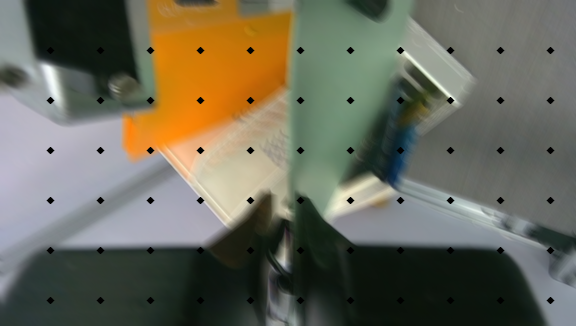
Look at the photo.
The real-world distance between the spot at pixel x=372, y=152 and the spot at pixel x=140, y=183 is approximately 511 millimeters.
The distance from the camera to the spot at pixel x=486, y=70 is 367 millimeters.
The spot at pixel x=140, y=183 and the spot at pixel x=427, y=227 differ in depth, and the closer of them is the spot at pixel x=427, y=227.
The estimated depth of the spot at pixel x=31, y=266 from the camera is 33 millimeters.
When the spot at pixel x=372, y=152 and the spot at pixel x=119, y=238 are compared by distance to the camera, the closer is the spot at pixel x=372, y=152.
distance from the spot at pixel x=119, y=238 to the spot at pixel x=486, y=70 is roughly 638 millimeters
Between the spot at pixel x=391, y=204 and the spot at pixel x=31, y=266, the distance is 598 millimeters.
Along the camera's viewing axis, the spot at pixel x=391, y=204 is 579 millimeters out.
